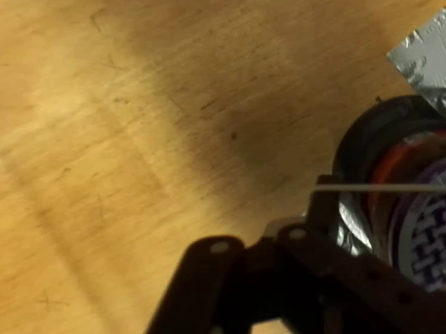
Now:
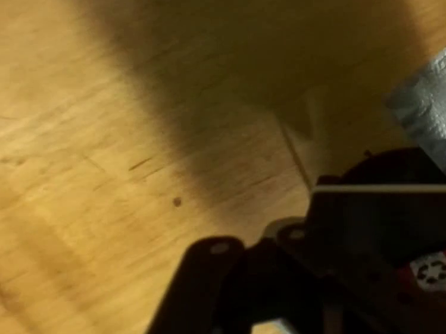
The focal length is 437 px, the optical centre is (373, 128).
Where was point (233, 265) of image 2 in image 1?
on the gripper
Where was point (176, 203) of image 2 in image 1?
[233, 137]
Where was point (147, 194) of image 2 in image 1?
[212, 128]
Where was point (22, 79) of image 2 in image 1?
[134, 40]
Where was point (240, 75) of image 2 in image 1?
[282, 37]
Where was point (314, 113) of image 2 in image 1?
[336, 66]
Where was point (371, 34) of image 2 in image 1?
[377, 5]
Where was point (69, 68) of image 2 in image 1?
[166, 33]
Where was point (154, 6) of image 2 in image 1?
out of view
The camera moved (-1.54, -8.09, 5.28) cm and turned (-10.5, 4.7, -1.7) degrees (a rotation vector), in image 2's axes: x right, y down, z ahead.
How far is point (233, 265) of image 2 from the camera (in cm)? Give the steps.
In image 1: it moves with the camera, so can't triangulate
Depth ≈ 10.1 cm
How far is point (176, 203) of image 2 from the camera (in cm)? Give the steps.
In image 1: (233, 137)
Lens distortion: small
Corrected for the turn = (233, 137) rotated by (10.5, -4.7, 1.7) degrees = (191, 50)
Shift in y = 50 - 203 = -153 px
Pixels from centre = 50 - 128 = -78 px
Depth = (focal length * move down - pixels from centre * move ahead) / shift = (437 * (-8.09) - (-78) * 5.28) / (-153) = (-3535.33 - (-411.84)) / (-153) = -3123.49 / (-153) = 20.4 cm
